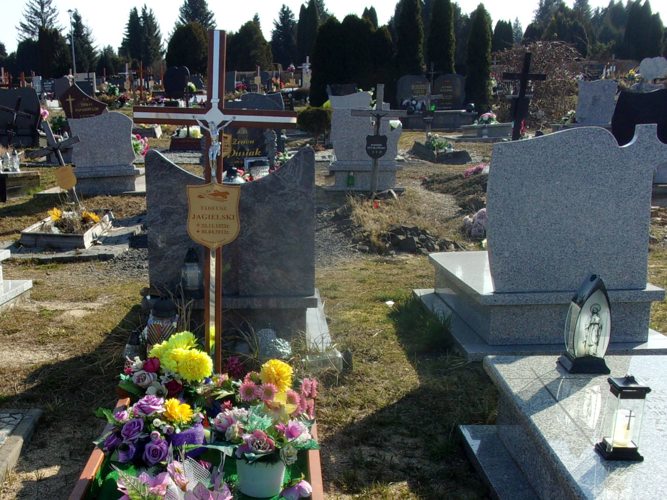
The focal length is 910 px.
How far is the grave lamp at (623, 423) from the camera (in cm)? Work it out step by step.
Opposite edges: (628, 374), (619, 460)
Real size ≈ 25.9 cm
Size in pixels = √((628 - 619)² + (460 - 374)²) = 86 px
Depth = focal length · real size / size in pixels = 910 · 25.9 / 86 = 274.1 cm
